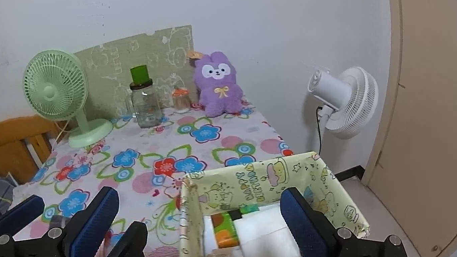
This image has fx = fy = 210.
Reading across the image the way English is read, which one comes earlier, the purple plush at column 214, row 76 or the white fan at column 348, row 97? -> the purple plush
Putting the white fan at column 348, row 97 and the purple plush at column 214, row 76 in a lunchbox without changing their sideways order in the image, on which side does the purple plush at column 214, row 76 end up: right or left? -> left
